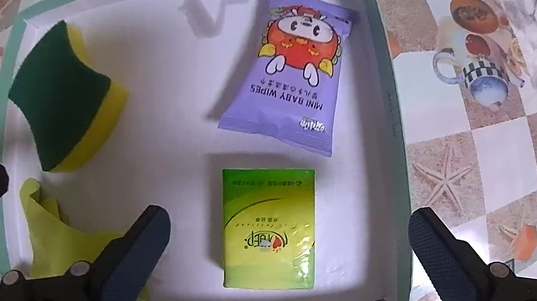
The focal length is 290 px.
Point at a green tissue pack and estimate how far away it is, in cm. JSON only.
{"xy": [270, 206], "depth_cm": 13.5}
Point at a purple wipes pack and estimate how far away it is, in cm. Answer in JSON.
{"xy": [285, 99], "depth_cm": 15.4}
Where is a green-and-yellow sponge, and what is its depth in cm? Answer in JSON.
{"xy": [72, 105], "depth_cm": 13.8}
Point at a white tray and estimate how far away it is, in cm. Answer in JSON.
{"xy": [155, 31], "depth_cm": 18.0}
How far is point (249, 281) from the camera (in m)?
0.128
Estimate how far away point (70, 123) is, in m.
0.136
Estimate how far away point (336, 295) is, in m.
0.147
